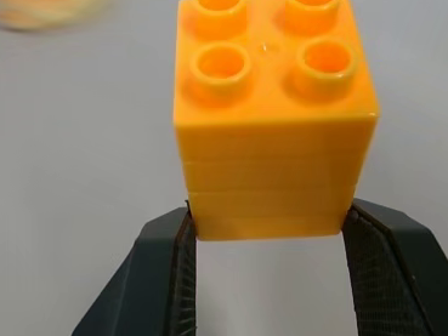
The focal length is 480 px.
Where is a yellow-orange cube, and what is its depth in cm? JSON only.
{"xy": [277, 109], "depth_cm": 7.9}
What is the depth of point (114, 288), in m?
0.073
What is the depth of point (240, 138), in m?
0.081
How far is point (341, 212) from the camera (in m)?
0.096
